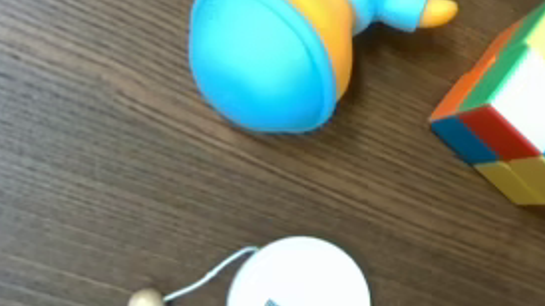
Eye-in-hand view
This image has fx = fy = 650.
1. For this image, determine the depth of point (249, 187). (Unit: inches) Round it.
9 in.
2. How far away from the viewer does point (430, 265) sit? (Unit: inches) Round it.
9 in.
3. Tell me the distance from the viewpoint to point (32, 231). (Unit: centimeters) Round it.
22 cm.
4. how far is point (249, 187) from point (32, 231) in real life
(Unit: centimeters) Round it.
7 cm.
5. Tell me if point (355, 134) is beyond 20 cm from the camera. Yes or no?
Yes.
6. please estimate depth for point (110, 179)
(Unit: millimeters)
226 mm.
